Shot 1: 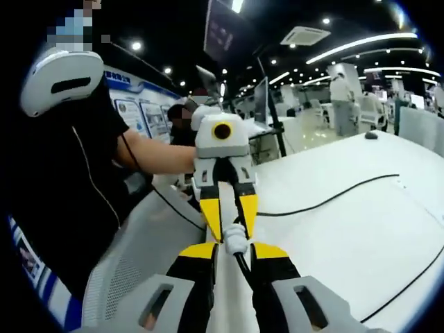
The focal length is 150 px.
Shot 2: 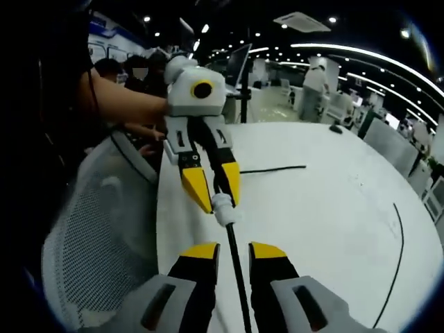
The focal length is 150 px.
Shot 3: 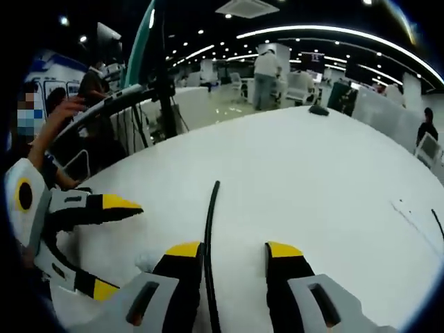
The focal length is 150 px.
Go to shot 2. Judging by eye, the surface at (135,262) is 16.7 cm from the camera.
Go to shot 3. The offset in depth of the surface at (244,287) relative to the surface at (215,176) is -11.5 cm.
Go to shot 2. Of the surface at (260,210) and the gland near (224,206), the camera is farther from the surface at (260,210).
